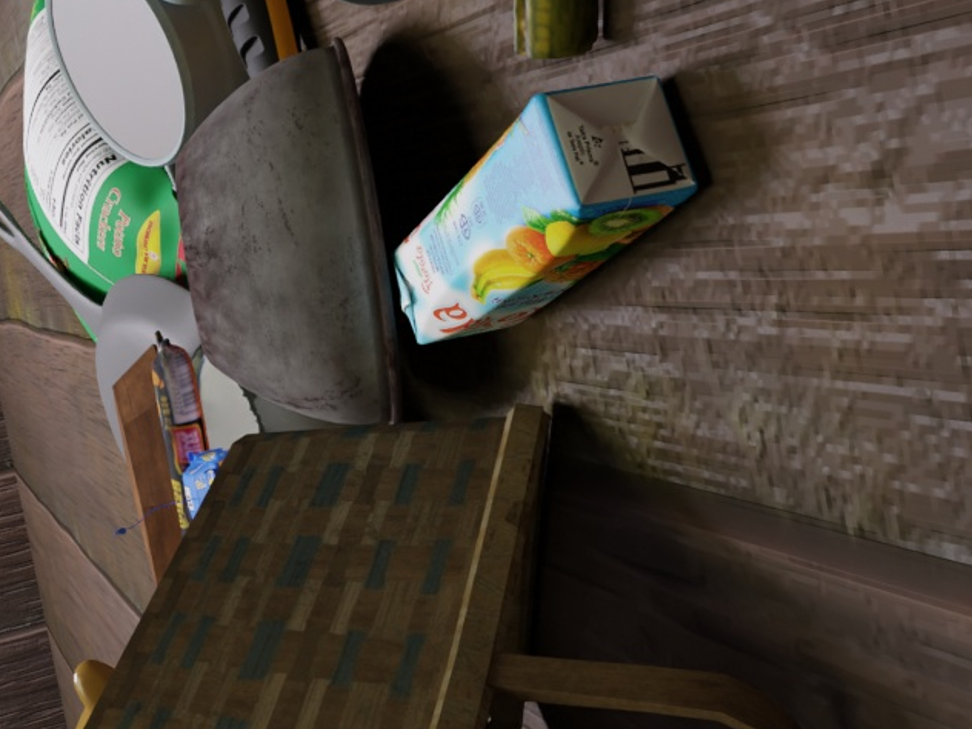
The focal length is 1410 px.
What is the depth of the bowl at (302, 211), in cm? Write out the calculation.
Edge pixels: (282, 59), (348, 426)
Physical span ≈ 13.8 cm
Apparent span = √((348 - 282)² + (426 - 59)²) = 373 px
Distance from the camera = focal length · physical span / apparent span = 1410 · 13.8 / 373 = 52.2 cm
